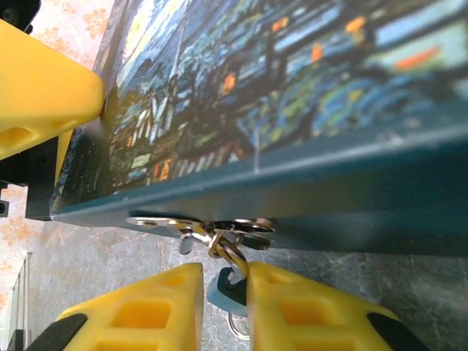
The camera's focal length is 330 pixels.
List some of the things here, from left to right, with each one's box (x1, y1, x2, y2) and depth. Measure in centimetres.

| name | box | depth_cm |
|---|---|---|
| metal key ring | [216, 237, 249, 279] | 9.1 |
| metal key ring | [227, 312, 251, 341] | 13.5 |

